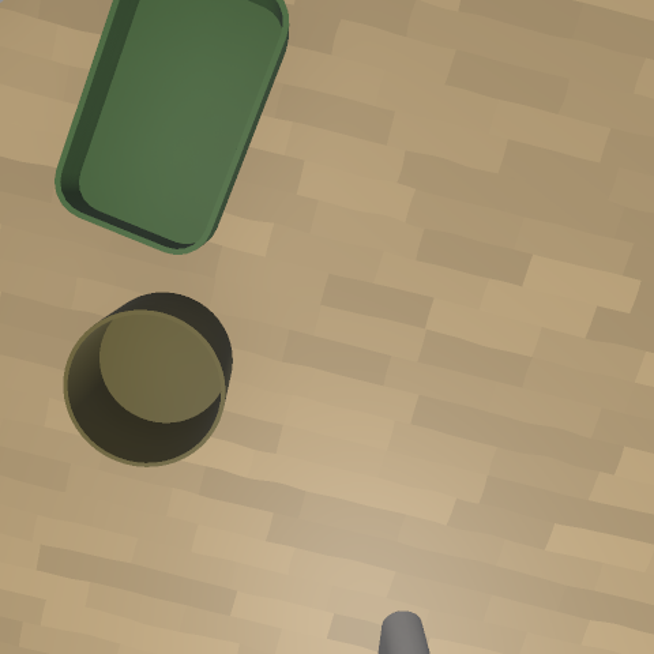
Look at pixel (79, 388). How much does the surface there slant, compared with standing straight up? 0 degrees
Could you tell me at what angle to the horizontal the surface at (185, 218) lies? 0 degrees
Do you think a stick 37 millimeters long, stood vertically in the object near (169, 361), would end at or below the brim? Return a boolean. True
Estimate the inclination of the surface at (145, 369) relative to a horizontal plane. 0 degrees
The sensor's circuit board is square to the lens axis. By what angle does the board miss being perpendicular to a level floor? 78 degrees
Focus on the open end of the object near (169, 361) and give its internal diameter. 71 millimeters
